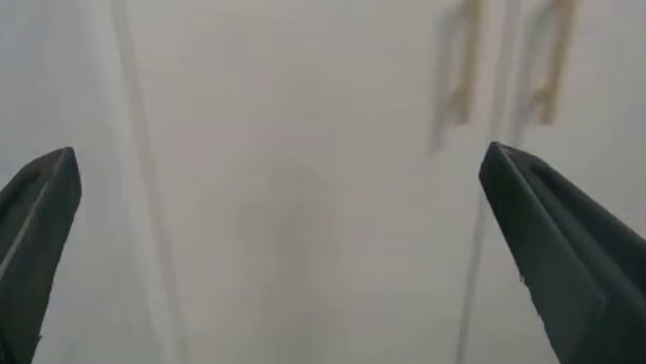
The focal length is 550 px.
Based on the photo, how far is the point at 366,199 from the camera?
2.179ft

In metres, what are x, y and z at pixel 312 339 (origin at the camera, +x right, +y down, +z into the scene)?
(-0.018, 0.223, 0.779)

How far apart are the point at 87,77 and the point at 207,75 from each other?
131mm

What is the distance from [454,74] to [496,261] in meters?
0.256

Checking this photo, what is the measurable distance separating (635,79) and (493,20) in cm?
16.1

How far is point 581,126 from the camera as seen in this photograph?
2.049 feet

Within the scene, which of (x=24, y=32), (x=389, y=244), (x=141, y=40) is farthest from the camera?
(x=389, y=244)

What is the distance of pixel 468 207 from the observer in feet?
2.209

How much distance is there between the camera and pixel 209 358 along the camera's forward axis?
0.798 metres

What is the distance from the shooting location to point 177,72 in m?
0.577

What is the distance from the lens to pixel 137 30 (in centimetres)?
55.2

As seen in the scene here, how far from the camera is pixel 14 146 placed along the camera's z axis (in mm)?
457

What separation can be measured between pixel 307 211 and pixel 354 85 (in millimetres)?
166

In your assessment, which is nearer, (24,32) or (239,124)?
(24,32)

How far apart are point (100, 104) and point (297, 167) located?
0.777ft

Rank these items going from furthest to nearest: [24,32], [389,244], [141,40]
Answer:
[389,244], [141,40], [24,32]

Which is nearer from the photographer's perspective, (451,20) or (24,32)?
(24,32)

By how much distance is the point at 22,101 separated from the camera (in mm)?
466

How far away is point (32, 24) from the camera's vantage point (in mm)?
479

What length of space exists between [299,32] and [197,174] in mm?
206

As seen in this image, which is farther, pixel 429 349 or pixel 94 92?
pixel 429 349

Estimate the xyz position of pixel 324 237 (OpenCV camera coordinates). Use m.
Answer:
(-0.001, 0.069, 0.690)

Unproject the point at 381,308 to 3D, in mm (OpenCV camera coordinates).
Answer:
(74, 169, 750)
